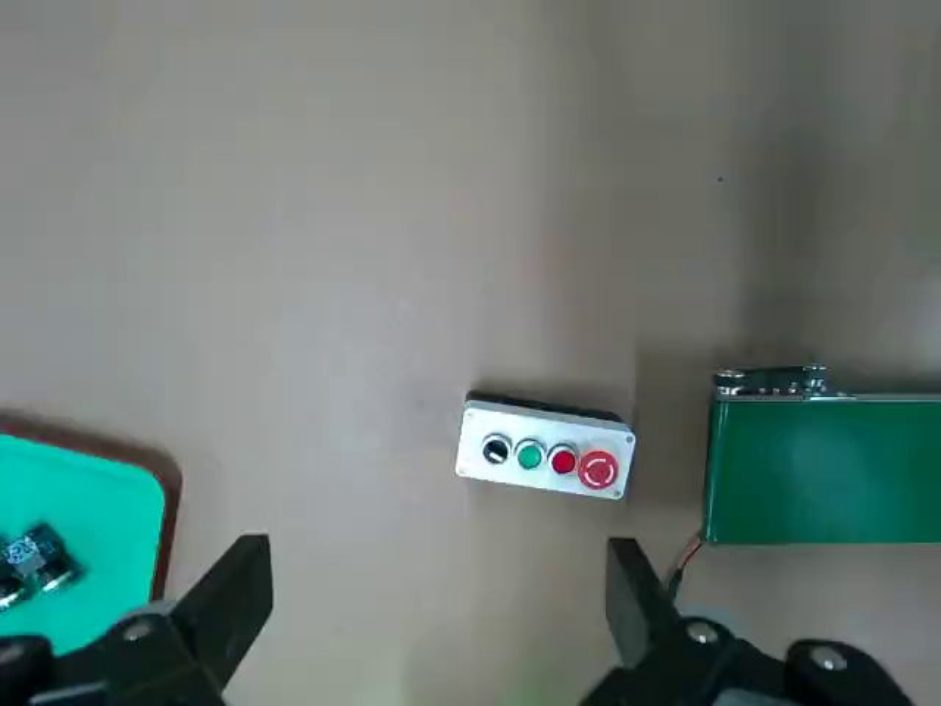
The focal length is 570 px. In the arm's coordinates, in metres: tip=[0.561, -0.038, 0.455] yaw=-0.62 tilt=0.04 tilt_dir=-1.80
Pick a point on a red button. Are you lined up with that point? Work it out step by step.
Red button: at (599, 466)
Where the gripper would land: (464, 336)
Gap right in the picture ≈ 0.127 m
Gap up in the picture ≈ -0.114 m
Picture right, in the arm's axes = (cos(yaw), sin(yaw)) = (cos(-0.62), sin(-0.62)) = (0.814, -0.581)
Picture up, in the arm's axes = (-sin(yaw), cos(yaw)) = (0.581, 0.814)
Move = gap right * picture right + gap up * picture up = 0.127 * (0.814, -0.581) + (-0.114) * (0.581, 0.814) = (0.037, -0.167) m
Goal = tip + move = (0.561, -0.038) + (0.037, -0.167) = (0.598, -0.205) m
Length of the move = sqrt(0.037^2 + (-0.167)^2) = 0.171 m
Lined up (within 0.02 m)? 0.171 >= 0.02, so no
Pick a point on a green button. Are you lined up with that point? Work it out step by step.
Green button: at (531, 455)
Where the gripper would land: (464, 336)
Gap right in the picture ≈ 0.064 m
Gap up in the picture ≈ -0.105 m
Picture right, in the arm's axes = (cos(yaw), sin(yaw)) = (cos(-0.62), sin(-0.62)) = (0.814, -0.581)
Picture up, in the arm's axes = (-sin(yaw), cos(yaw)) = (0.581, 0.814)
Move = gap right * picture right + gap up * picture up = 0.064 * (0.814, -0.581) + (-0.105) * (0.581, 0.814) = (-0.009, -0.123) m
Goal = tip + move = (0.561, -0.038) + (-0.009, -0.123) = (0.552, -0.161) m
Length of the move = sqrt((-0.009)^2 + (-0.123)^2) = 0.123 m
Lined up (within 0.02 m)? 0.123 >= 0.02, so no
